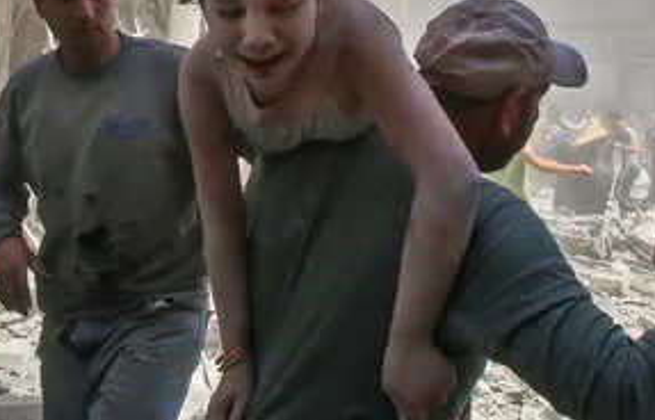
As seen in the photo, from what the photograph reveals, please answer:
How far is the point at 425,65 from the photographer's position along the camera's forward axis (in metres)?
1.60

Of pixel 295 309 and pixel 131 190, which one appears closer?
pixel 295 309

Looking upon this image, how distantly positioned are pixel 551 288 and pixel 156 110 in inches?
70.6

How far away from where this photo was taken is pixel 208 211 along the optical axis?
5.83ft

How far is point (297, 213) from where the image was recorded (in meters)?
1.48

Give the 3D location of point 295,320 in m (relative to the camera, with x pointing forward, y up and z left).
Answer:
(1.46, -0.16, 0.05)

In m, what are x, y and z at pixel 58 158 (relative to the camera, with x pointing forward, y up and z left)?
(2.85, 0.15, 0.76)

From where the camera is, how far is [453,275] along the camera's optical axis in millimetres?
1320

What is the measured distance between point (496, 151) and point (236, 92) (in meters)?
0.44

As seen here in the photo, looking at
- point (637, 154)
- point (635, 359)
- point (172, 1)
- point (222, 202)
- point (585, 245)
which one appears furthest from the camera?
point (637, 154)

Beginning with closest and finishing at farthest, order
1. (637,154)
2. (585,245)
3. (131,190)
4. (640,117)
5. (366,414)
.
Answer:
(366,414)
(131,190)
(585,245)
(637,154)
(640,117)

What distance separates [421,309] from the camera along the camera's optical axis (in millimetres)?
1315

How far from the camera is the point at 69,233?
2799 mm

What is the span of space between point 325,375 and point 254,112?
0.42m

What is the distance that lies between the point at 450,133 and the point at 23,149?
1.93 metres

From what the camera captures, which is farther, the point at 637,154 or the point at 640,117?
the point at 640,117

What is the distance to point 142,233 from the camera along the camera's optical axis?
275 centimetres

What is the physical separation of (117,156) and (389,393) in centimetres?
161

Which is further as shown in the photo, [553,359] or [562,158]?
[562,158]

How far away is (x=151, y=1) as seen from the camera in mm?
9673

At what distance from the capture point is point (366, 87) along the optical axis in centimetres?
146

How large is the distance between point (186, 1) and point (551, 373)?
78cm

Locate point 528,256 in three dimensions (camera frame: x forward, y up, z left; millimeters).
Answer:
(1293, -60, -262)
